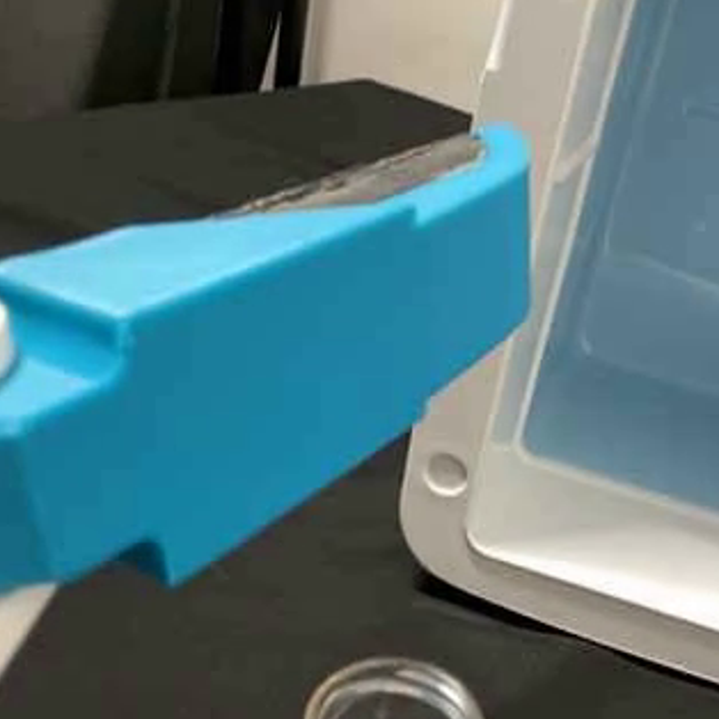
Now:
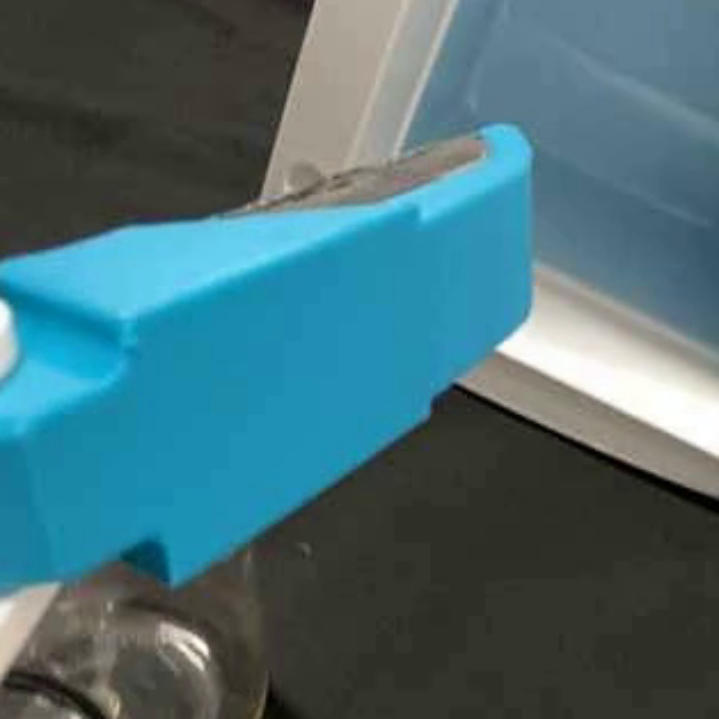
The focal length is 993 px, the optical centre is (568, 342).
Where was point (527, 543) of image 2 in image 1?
out of view
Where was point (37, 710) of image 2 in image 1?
out of view
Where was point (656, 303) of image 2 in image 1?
out of view
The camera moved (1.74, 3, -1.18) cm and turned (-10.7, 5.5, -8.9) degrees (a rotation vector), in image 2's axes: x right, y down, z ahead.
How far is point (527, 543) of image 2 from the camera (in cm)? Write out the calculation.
Same point in image 1: out of view, so can't triangulate
Estimated depth: about 39.4 cm
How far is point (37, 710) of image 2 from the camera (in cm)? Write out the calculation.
Same point in image 1: out of view, so can't triangulate
Estimated depth: about 26.4 cm
